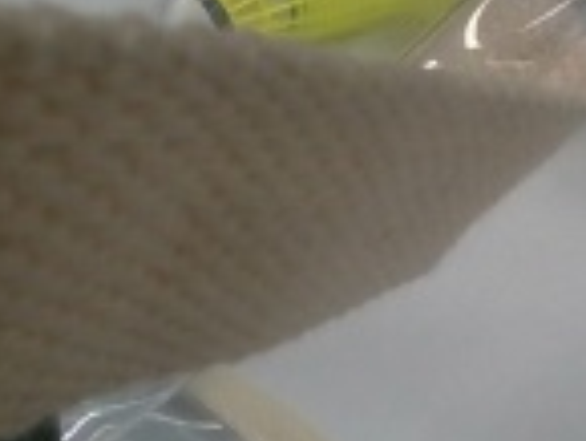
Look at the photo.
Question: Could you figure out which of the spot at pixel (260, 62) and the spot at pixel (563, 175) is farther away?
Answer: the spot at pixel (563, 175)

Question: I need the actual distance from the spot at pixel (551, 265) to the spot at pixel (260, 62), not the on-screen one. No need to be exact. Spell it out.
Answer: eight inches

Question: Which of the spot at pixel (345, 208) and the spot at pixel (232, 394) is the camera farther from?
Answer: the spot at pixel (232, 394)

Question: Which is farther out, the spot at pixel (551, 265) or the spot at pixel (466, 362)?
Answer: the spot at pixel (551, 265)

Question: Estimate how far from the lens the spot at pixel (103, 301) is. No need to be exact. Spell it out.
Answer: two inches

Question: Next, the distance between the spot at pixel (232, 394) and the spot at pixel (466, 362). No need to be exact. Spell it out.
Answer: two inches

